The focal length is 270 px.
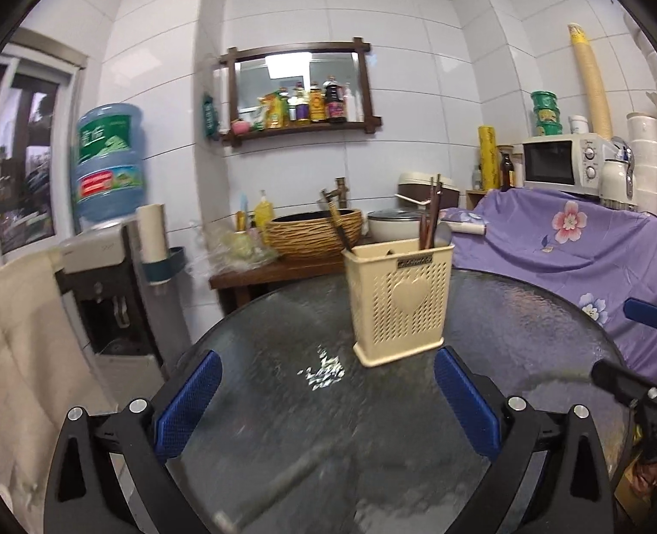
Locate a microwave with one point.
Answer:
(558, 165)

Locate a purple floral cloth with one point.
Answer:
(566, 251)

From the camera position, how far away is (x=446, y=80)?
1145 mm

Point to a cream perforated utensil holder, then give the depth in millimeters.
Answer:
[401,302], 330 millimeters

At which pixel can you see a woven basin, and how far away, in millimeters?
(317,234), 881 millimeters

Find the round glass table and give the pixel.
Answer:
(286,414)

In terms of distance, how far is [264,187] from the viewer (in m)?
1.229

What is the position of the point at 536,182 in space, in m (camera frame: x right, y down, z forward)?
(0.942, -0.389, 0.877)

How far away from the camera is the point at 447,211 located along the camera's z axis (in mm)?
1018

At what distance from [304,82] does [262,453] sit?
144.5 centimetres

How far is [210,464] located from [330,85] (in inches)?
53.01

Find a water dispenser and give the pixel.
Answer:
[110,251]

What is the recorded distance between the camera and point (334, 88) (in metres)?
1.029

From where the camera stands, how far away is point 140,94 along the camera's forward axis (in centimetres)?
67.2

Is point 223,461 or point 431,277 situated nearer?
point 223,461

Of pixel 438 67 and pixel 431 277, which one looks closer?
pixel 431 277

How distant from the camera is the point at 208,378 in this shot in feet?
0.308

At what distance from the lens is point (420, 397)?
27.7 centimetres

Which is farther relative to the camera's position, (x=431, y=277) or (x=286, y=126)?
(x=286, y=126)

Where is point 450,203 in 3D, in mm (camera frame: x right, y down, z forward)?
(565, -298, 1106)

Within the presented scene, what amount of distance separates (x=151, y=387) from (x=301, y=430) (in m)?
0.755

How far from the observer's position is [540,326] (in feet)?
1.173

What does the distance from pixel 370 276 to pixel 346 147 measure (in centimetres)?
109.6
